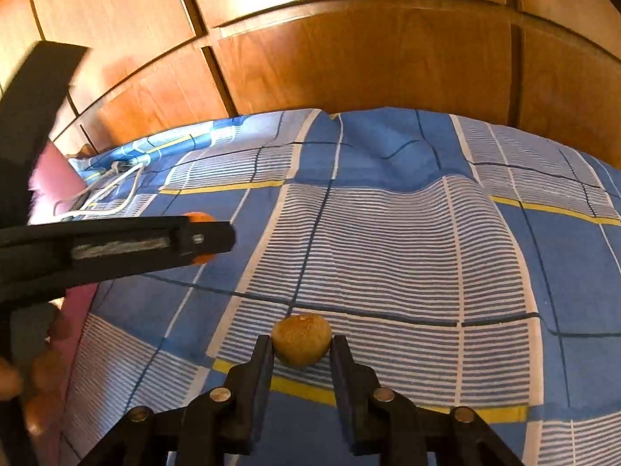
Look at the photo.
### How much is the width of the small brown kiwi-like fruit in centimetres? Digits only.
2.5

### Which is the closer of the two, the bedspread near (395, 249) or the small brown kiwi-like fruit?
small brown kiwi-like fruit

